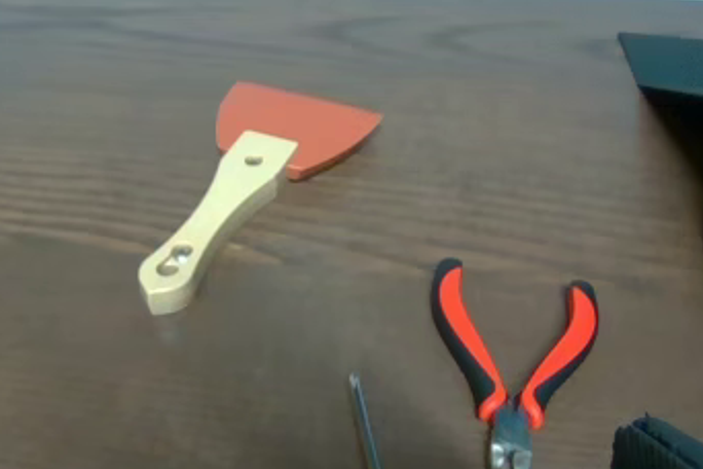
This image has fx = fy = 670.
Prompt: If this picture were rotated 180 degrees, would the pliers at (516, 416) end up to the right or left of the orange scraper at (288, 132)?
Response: left

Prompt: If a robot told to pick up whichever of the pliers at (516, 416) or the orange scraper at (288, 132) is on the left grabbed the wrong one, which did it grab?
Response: the pliers

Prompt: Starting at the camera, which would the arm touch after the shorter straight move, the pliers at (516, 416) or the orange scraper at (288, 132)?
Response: the pliers

